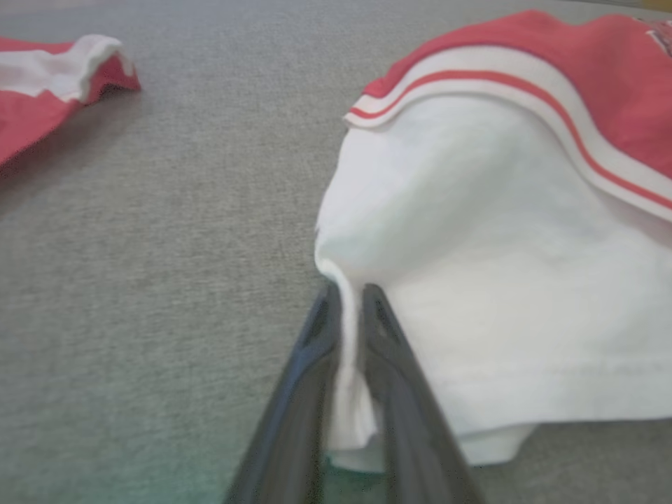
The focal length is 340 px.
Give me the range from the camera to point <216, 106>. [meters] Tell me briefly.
About 0.145 m.
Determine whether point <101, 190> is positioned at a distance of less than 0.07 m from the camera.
no
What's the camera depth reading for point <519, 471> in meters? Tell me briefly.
0.078 m, roughly.
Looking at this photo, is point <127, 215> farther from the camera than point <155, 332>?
yes
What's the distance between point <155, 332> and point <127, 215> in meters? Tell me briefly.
About 0.043 m, straight-line.
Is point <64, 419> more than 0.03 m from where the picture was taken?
yes
